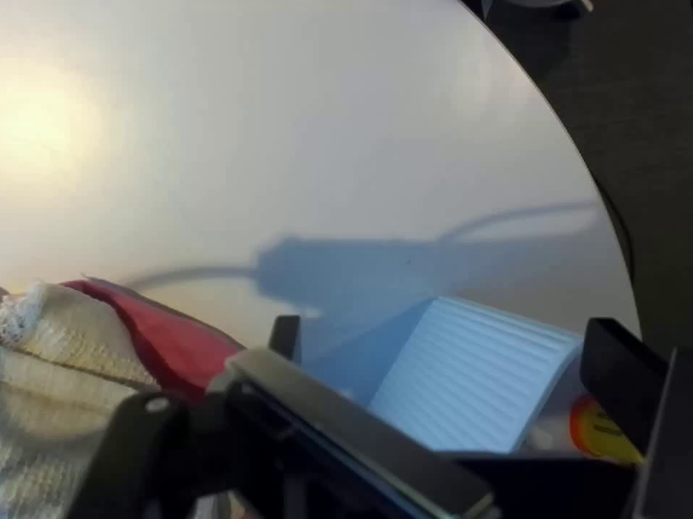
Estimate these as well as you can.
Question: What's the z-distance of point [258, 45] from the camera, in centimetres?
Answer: The depth is 34.0cm.

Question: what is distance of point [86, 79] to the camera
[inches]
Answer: 12.6in.

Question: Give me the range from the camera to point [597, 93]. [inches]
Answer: Somewhere near 49.6in.

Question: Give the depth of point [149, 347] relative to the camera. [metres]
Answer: Roughly 0.335m from the viewpoint.

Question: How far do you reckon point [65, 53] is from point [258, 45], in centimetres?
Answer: approx 11.4cm

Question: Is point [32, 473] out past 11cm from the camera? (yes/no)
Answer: yes

